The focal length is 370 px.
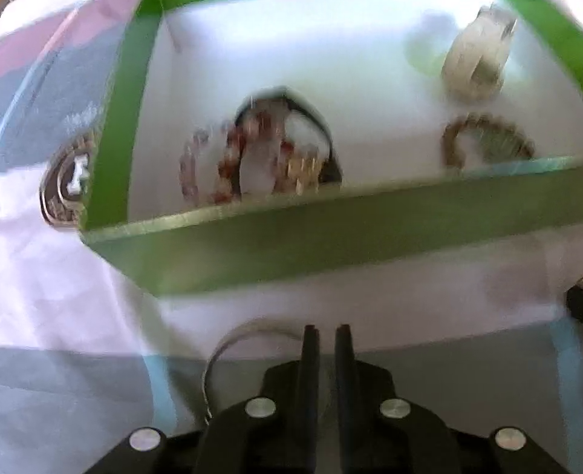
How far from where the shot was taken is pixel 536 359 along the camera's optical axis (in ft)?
0.484

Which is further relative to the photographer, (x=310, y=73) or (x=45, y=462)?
(x=310, y=73)

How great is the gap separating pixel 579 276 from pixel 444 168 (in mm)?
102

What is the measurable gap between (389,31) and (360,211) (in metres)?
0.207

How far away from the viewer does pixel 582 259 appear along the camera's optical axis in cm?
16.5

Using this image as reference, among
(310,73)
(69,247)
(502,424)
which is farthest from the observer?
(310,73)

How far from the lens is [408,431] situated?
6.8 centimetres

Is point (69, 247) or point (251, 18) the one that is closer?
point (69, 247)

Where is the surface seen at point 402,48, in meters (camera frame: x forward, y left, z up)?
(0.244, -0.080, 0.141)

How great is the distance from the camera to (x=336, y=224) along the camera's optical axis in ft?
0.433

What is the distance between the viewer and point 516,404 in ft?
0.459

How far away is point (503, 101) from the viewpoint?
21.7 centimetres

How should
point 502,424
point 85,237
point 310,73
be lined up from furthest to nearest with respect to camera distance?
point 310,73
point 502,424
point 85,237

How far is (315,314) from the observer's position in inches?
6.62

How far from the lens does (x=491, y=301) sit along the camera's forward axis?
16.2 centimetres

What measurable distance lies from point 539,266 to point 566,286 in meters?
0.021

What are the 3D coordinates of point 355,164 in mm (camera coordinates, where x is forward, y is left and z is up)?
(201, -35, 40)

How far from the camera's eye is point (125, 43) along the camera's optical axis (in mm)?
161

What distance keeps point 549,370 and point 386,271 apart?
10.1 centimetres

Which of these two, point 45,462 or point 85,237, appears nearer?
point 85,237

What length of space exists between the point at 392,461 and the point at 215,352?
0.114 metres

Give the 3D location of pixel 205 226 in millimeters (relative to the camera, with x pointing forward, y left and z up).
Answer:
(118, 28, 4)

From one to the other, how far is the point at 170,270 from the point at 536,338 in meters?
0.175
